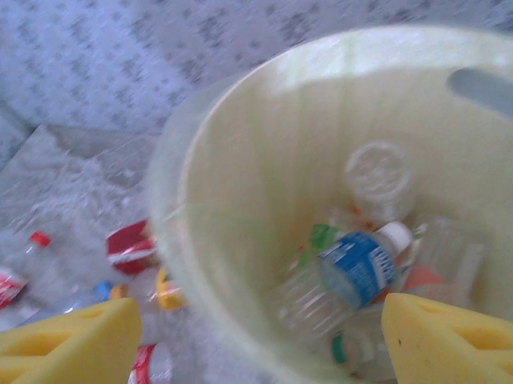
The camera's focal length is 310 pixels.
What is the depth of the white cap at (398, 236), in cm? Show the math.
Physical size ≈ 2.9 cm
Edges: (387, 224), (408, 246)
Size in pixels = √((408 − 387)² + (246 − 224)²) = 30 px
Distance from the camera = focal length × physical size ÷ size in pixels = 310 × 2.9 ÷ 30 = 30.0 cm
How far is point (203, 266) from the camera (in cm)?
17.4
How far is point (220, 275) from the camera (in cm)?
18.2
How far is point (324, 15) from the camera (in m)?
0.36
